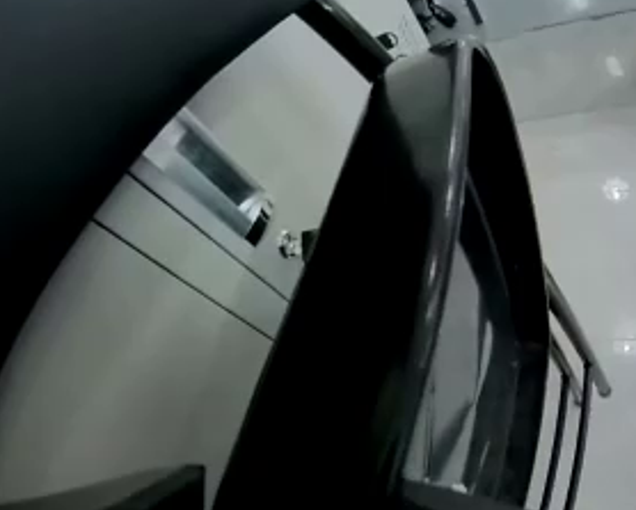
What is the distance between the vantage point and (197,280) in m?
0.176

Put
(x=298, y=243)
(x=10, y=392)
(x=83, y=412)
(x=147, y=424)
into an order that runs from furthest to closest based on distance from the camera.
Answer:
(x=298, y=243)
(x=147, y=424)
(x=83, y=412)
(x=10, y=392)

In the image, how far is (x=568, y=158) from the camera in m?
0.869

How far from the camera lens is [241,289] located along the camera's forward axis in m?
0.200

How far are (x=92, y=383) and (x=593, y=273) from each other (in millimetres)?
918

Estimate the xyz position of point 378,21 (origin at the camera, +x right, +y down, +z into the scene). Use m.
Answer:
(0.082, -0.299, 0.408)

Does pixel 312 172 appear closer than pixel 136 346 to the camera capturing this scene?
No

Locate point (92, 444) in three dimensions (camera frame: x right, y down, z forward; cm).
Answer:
(-10.1, 8.4, 12.0)

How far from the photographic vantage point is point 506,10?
37.11 inches

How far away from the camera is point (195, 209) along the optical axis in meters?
0.179

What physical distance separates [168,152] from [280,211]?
8.6cm

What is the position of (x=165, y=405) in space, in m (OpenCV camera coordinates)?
(-0.076, 0.076, 0.152)

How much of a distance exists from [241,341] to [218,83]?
0.523ft

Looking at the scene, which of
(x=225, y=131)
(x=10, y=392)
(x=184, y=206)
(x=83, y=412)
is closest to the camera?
(x=10, y=392)

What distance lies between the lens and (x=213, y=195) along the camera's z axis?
0.190 metres

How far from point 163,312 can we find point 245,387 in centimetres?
7.2

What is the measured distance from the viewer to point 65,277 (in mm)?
123

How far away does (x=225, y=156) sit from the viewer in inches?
7.80

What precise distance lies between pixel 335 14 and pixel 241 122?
0.084 meters

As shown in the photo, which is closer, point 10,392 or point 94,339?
point 10,392

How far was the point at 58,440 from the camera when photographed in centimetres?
10.9

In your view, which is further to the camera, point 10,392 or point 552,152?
point 552,152

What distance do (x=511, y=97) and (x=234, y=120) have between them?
108.6 centimetres
